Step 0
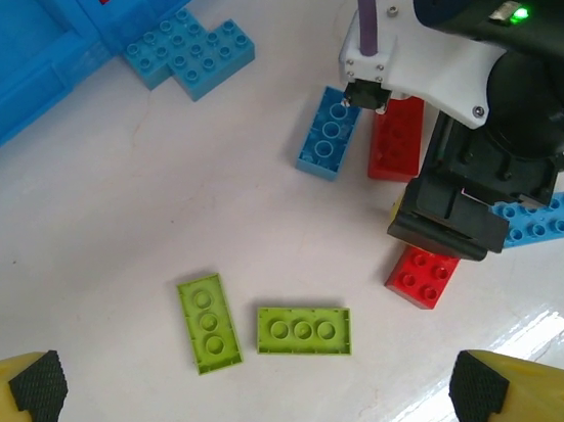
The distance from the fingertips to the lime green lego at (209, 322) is 19.5 centimetres.
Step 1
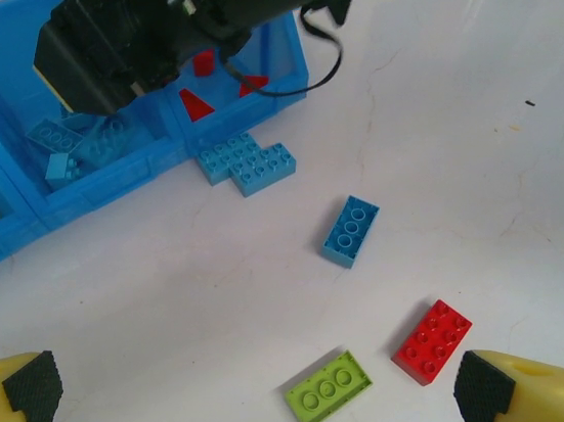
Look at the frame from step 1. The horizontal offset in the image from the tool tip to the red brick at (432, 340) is 14.5 centimetres to the right.
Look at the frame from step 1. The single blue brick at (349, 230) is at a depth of 38.0 centimetres.
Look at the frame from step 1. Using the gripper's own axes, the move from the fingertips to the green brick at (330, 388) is 6.2 centimetres to the right, 18.3 centimetres down and 15.9 centimetres forward.
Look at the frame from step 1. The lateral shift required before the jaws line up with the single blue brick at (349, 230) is 9.2 centimetres to the right.
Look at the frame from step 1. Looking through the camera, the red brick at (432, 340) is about 32.1 centimetres away.
